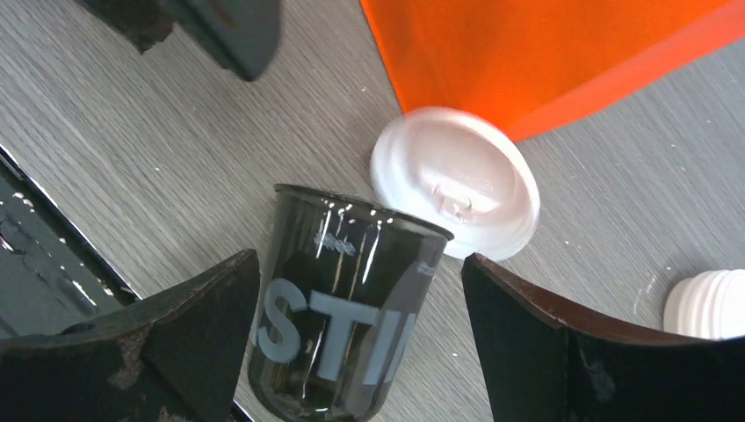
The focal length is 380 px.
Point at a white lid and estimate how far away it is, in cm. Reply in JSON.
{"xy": [451, 175], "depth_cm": 19.7}
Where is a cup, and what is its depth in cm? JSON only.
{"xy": [355, 254], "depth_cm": 13.5}
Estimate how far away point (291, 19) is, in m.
0.24
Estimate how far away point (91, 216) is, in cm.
18.8
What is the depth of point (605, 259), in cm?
28.4
